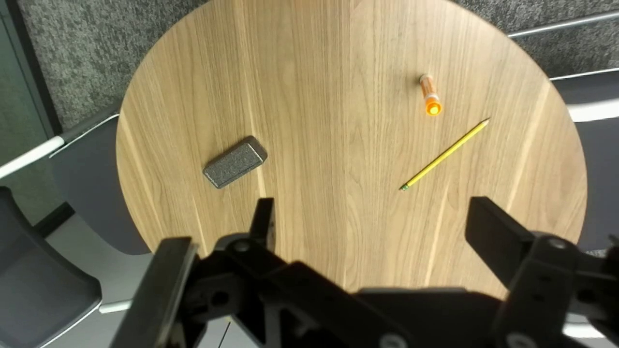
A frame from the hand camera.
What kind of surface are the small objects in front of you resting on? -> They are resting on a round table with a light wood-grain top.
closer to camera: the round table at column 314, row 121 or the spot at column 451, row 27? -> The spot at column 451, row 27.
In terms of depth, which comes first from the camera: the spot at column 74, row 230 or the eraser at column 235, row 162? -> The eraser at column 235, row 162.
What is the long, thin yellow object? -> A pencil.
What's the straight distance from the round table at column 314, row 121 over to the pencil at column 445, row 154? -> About 225 mm.
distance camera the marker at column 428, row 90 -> About 500 mm.
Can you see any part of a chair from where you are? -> Yes, parts of dark chairs are visible around the edges of your view.
